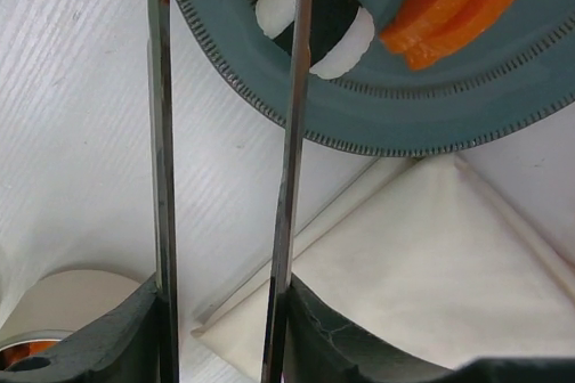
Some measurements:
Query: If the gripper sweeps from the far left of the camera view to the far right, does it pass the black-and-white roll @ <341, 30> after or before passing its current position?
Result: after
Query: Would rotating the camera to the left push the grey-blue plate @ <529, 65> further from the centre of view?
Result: yes
